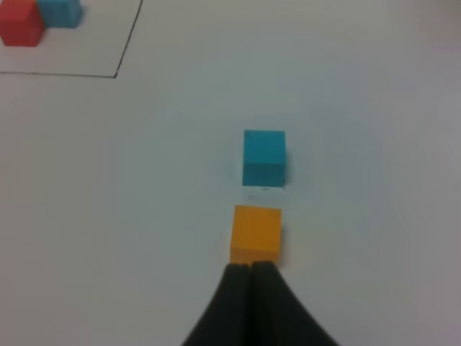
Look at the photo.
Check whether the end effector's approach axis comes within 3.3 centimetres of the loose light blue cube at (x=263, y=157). no
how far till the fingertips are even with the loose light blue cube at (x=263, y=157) 0.28 metres or so.
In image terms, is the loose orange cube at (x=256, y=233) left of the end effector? no
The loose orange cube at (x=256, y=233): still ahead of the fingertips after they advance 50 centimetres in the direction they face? no
